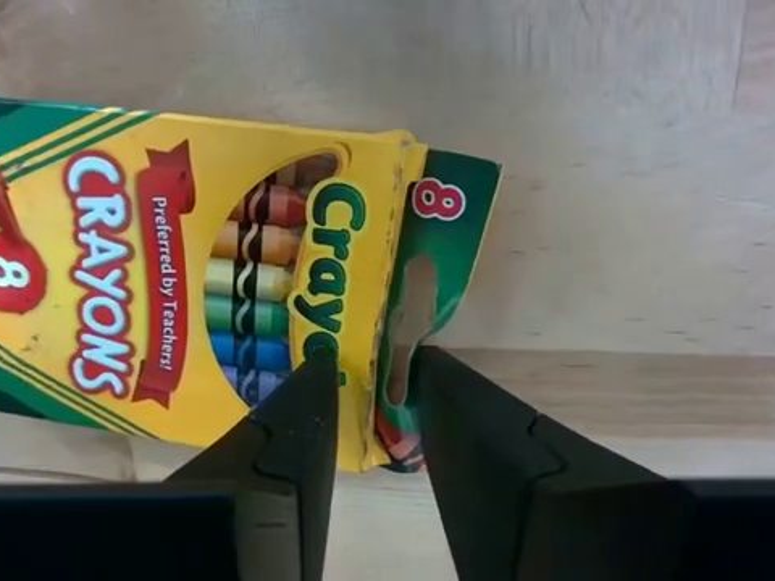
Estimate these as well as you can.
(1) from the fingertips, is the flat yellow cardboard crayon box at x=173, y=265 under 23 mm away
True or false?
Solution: False
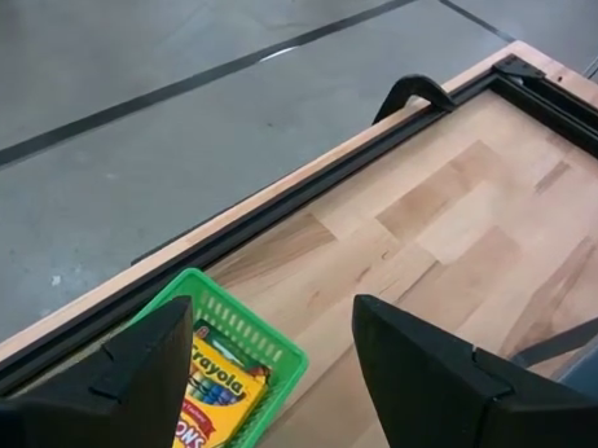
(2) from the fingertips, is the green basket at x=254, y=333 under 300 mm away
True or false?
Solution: True
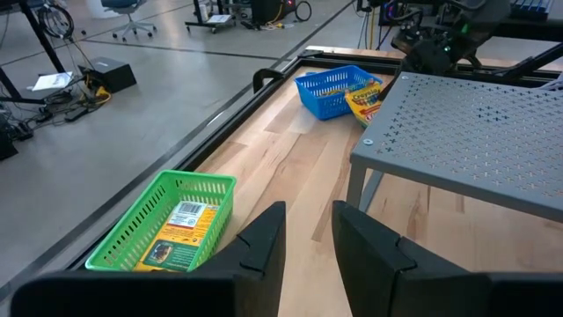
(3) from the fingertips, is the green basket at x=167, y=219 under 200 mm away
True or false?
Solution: False
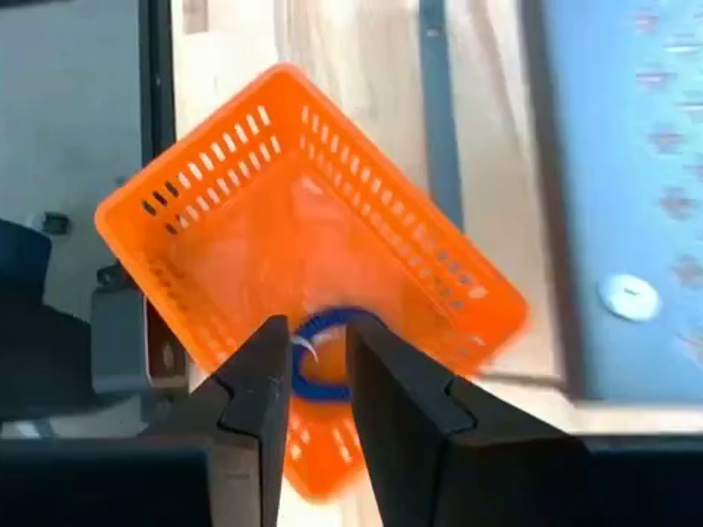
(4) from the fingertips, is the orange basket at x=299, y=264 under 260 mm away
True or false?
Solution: True
